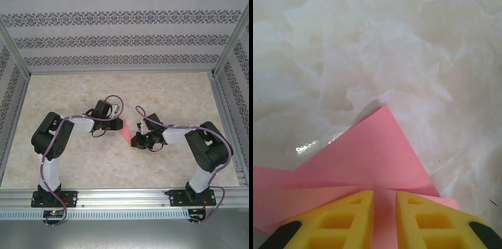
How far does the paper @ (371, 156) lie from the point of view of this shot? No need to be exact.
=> 0.10 m
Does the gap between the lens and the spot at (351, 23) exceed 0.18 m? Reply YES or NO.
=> NO
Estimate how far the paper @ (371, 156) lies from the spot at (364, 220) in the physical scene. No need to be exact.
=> 0.04 m
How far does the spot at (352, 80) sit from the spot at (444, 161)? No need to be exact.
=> 0.07 m
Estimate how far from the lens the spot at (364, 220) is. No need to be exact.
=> 0.07 m
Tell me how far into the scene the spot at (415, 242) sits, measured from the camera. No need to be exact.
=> 0.05 m
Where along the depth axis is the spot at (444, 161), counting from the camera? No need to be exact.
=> 0.12 m
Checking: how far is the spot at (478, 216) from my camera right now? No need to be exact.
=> 0.13 m
